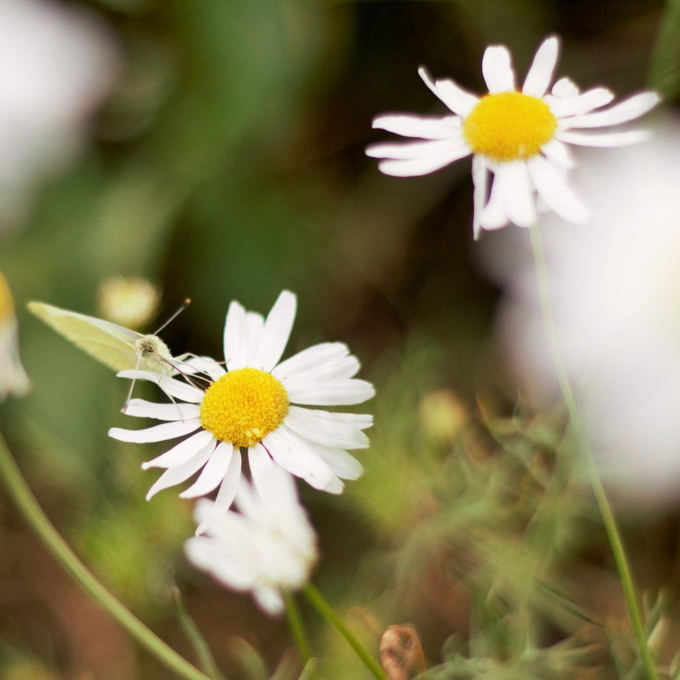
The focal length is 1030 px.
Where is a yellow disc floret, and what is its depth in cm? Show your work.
Position in the image: (509, 126)
Edges: (463, 131), (556, 121)
Size in the image = √((556 - 463)² + (131 - 121)²) = 94 px
Physical size ≈ 1.2 cm
Depth = focal length × physical size / size in the image = 1030 × 1.2 / 94 = 13.1 cm
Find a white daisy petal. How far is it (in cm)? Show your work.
Position in the image: (416, 149)
Edges: (366, 153), (466, 145)
Size in the image = √((466 - 366)² + (153 - 145)²) = 100 px
Physical size ≈ 1.4 cm
Depth = focal length × physical size / size in the image = 1030 × 1.4 / 100 = 14.4 cm
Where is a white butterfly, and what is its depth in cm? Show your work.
Position in the image: (108, 339)
Edges: (28, 306), (173, 365)
Size in the image = √((173 - 28)² + (365 - 306)²) = 157 px
Physical size ≈ 2.3 cm
Depth = focal length × physical size / size in the image = 1030 × 2.3 / 157 = 15.1 cm
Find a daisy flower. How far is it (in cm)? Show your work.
Position in the image: (510, 137)
Edges: (368, 153), (657, 101)
Size in the image = √((657 - 368)² + (153 - 101)²) = 294 px
Physical size ≈ 3.9 cm
Depth = focal length × physical size / size in the image = 1030 × 3.9 / 294 = 13.7 cm
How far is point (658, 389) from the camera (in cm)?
18.0
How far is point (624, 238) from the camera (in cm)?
18.3
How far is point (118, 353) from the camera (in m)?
0.15
